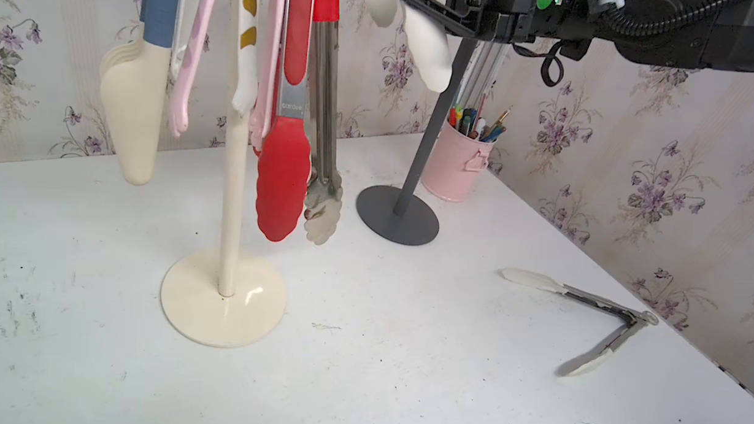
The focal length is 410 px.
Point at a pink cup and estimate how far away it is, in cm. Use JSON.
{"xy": [457, 161], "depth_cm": 69.3}
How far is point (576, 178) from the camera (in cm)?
82.2
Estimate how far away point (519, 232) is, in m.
0.733
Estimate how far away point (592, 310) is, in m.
0.628
